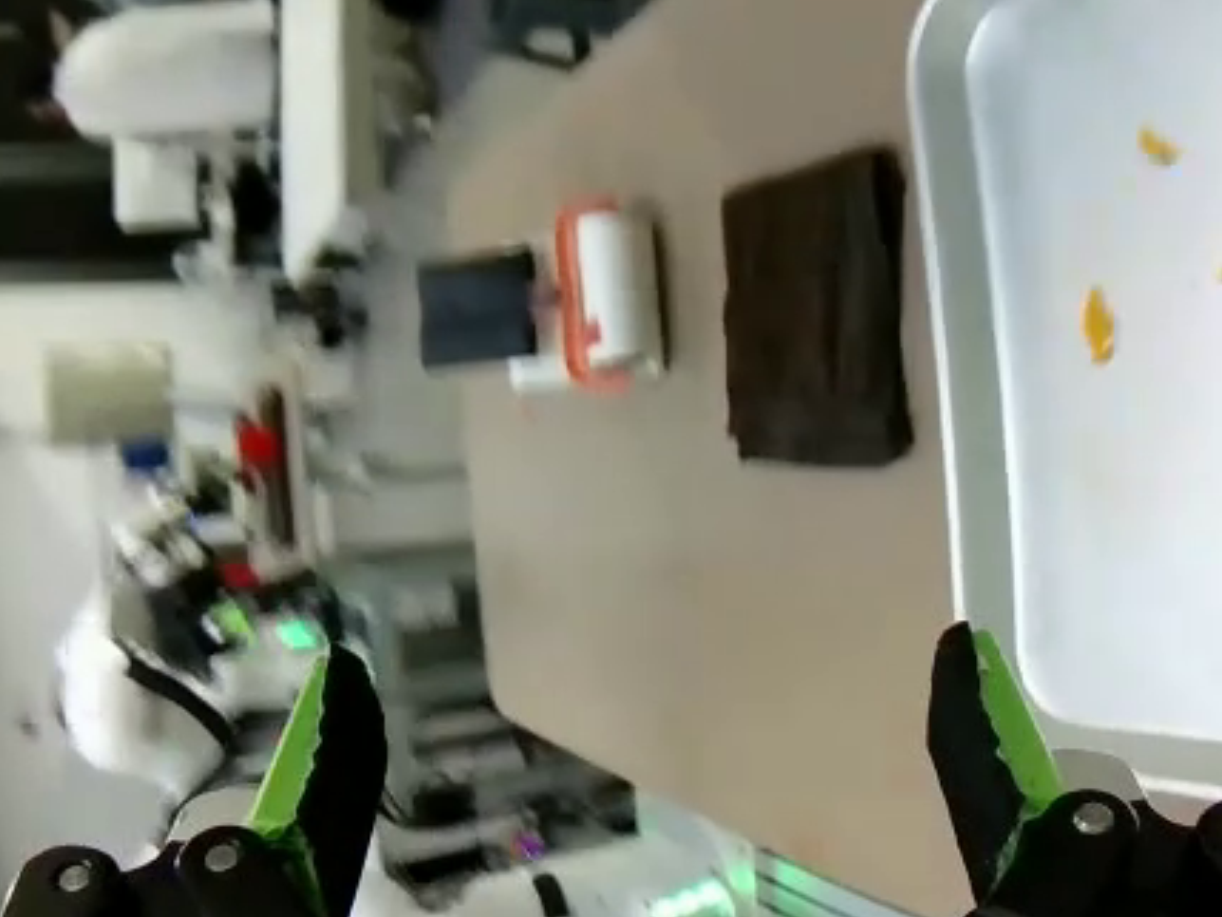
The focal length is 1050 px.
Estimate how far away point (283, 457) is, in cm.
223.6
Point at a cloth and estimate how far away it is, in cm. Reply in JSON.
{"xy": [818, 394], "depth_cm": 56.2}
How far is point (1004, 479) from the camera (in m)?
0.45
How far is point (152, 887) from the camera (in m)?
0.09
